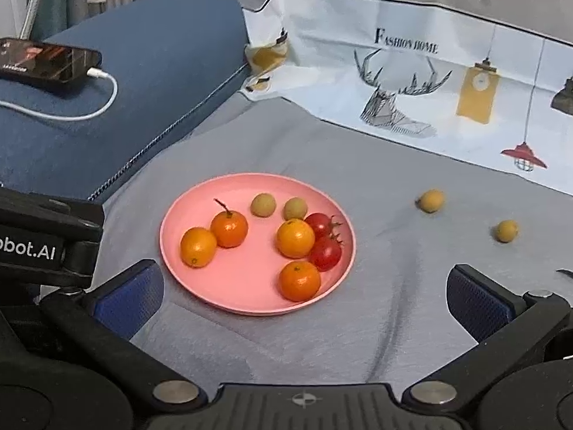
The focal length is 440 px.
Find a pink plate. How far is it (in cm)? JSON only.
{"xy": [240, 278], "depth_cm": 41.1}
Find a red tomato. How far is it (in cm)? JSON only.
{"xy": [324, 257], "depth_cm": 42.4}
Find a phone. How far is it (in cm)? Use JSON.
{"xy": [41, 65], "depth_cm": 39.3}
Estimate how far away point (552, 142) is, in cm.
66.4
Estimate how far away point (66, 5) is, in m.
0.848
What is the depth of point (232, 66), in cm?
71.1
